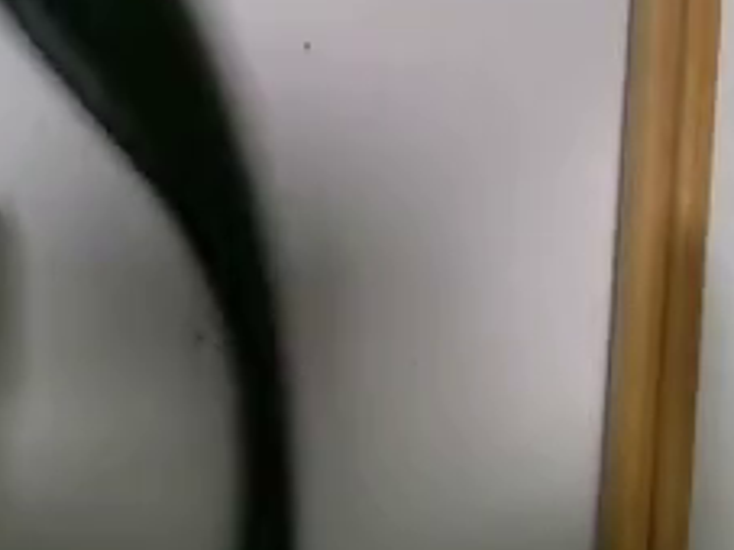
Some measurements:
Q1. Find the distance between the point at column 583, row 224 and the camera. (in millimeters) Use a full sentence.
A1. The depth of the point at column 583, row 224 is 145 millimeters.

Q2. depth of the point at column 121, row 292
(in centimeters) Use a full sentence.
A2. From where the picture was taken, the point at column 121, row 292 is about 13.7 centimeters away.

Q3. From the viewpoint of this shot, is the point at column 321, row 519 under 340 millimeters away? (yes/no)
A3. Yes.

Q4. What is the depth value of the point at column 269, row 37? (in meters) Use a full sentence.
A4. From the viewpoint of this photo, the point at column 269, row 37 is 0.136 meters away.

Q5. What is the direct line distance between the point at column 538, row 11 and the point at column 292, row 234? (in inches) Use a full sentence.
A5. Going straight from the point at column 538, row 11 to the point at column 292, row 234 covers 1.7 inches.

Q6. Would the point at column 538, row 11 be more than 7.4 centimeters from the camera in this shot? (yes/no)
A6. Yes.

